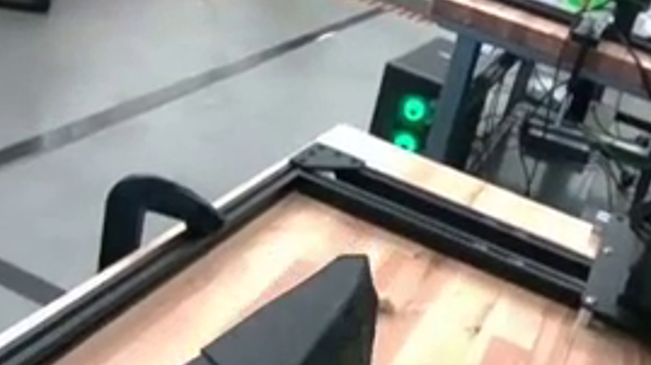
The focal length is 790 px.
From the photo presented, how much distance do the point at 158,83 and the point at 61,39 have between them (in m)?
0.518

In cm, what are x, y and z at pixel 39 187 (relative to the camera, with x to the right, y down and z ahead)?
(-80.0, 1.1, 240.5)

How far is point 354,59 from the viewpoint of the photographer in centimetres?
398.0

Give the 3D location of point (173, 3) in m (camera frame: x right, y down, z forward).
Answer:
(-0.755, -0.915, 4.145)

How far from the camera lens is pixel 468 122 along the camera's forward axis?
2.282m

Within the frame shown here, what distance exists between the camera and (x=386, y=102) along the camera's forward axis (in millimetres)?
2448

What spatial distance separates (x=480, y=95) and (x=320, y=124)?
971 millimetres

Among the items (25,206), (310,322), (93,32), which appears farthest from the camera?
(93,32)

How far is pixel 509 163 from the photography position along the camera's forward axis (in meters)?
2.793

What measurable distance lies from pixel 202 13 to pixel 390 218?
11.483ft

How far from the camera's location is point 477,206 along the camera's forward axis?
2.757 feet

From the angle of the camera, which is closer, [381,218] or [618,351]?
[618,351]

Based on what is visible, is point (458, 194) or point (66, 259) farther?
point (66, 259)

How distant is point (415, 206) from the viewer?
2.650 feet

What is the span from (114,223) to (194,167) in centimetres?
199.2

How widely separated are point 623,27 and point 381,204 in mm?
1220

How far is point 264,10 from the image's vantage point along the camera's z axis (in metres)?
4.346

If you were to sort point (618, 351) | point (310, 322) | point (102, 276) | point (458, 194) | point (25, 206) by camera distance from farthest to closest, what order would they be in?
1. point (25, 206)
2. point (458, 194)
3. point (618, 351)
4. point (102, 276)
5. point (310, 322)

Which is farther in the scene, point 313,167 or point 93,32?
point 93,32

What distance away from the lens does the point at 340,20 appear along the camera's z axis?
451.0 cm

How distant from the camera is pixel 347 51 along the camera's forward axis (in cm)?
402.7

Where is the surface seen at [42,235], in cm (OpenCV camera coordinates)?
(-72.4, 13.7, 219.9)

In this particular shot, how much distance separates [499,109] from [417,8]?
2365mm
